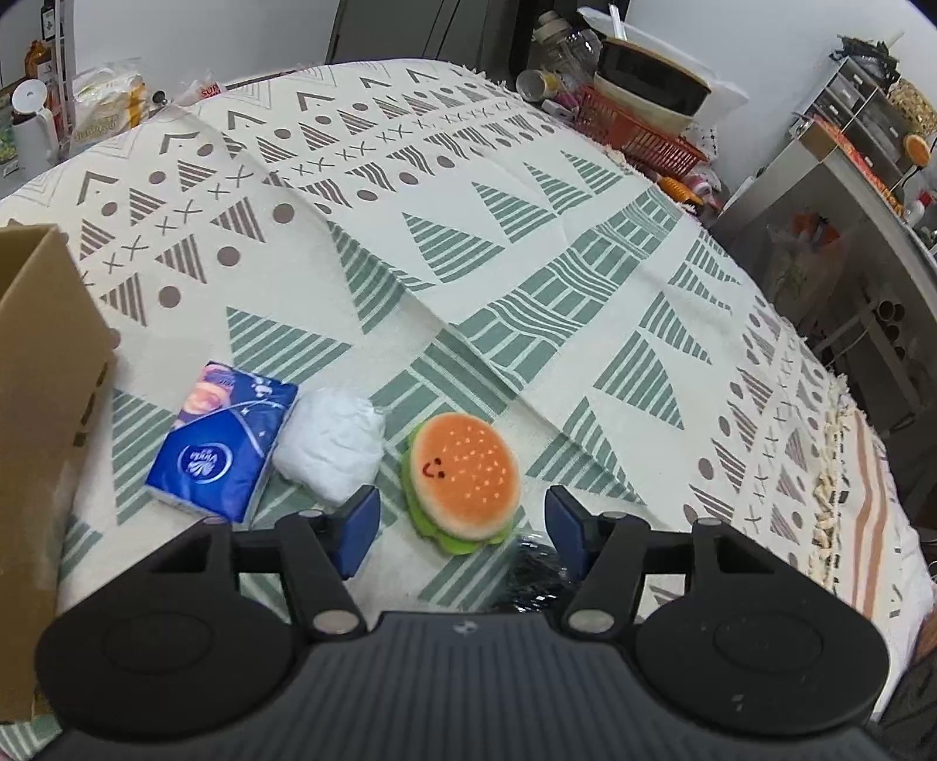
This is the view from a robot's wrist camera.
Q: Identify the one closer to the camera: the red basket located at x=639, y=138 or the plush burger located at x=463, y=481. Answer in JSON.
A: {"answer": "plush burger"}
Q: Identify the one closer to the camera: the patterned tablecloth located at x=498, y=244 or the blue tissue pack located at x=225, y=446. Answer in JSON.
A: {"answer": "blue tissue pack"}
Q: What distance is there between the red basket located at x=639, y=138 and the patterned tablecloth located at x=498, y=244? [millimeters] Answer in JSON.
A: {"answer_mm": 338}
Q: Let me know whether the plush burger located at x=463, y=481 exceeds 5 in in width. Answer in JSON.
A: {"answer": false}
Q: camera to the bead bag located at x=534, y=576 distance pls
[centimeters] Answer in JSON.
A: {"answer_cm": 18.9}
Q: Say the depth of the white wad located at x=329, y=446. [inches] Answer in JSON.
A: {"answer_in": 6.7}
